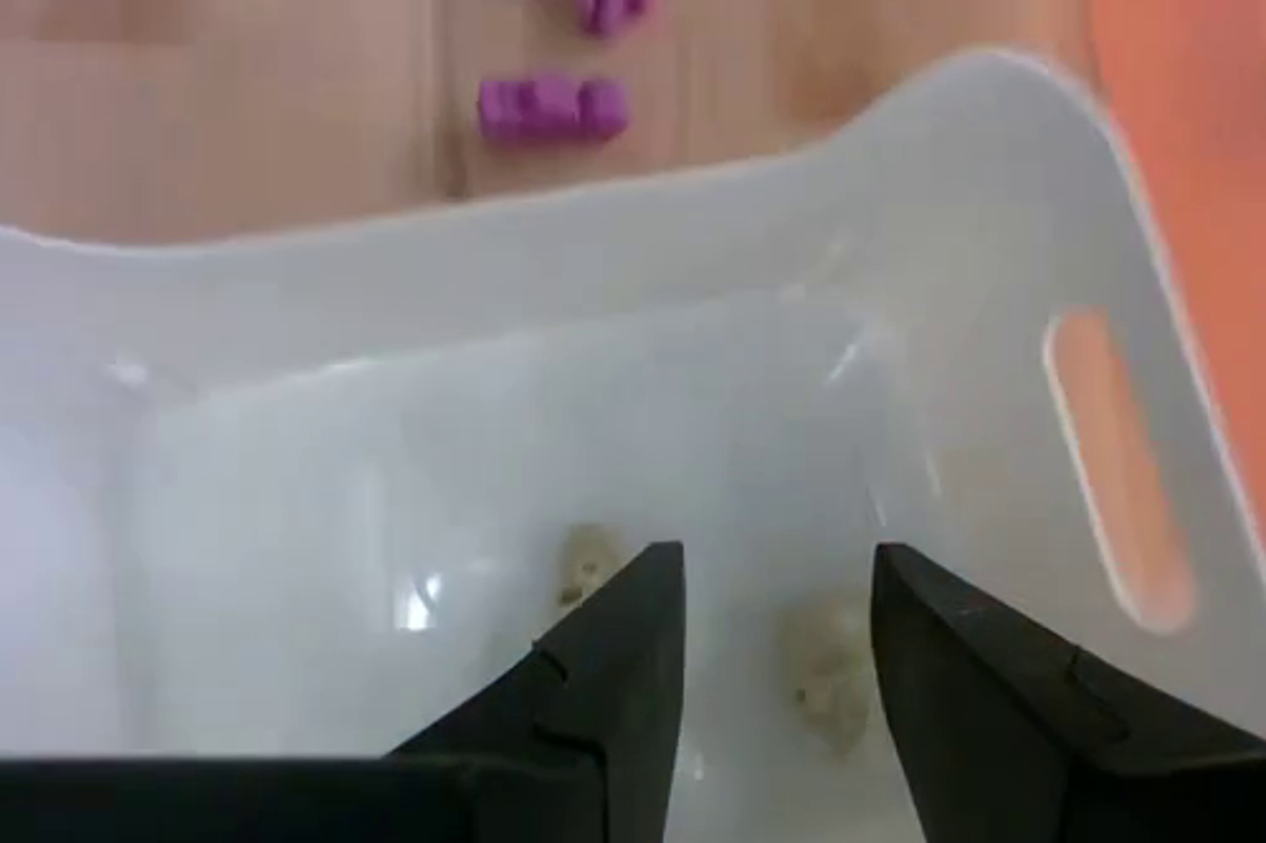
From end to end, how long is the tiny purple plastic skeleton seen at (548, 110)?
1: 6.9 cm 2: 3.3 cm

2

